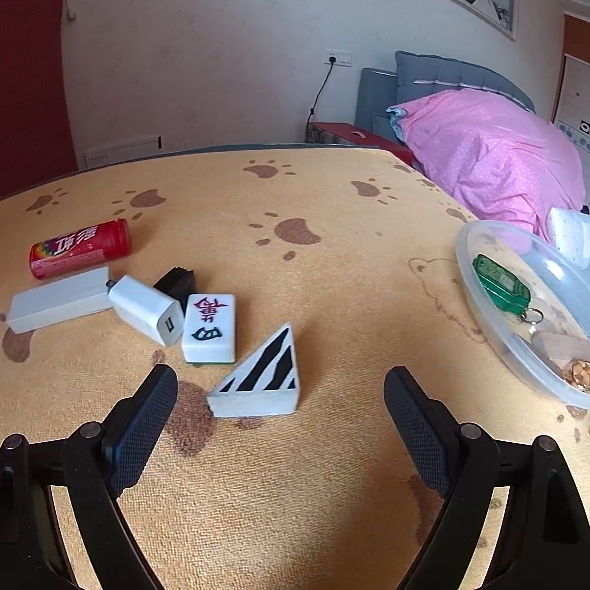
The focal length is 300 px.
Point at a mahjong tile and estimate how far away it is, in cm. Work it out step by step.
Location: (210, 329)
Endpoints: (183, 328), (235, 328)
Apparent size = 235 - 183 = 52 px
Actual size ≈ 2.9 cm
Distance from the camera = focal length · actual size / apparent size = 300 · 2.9 / 52 = 16.7 cm
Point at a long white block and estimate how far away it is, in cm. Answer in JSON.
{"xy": [58, 299], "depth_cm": 17.0}
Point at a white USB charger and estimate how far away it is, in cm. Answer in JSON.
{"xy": [147, 309], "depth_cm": 15.5}
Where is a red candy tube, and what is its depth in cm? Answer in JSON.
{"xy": [80, 249], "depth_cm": 19.8}
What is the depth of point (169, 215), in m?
0.274
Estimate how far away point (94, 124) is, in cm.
109.9
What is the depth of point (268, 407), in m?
0.139
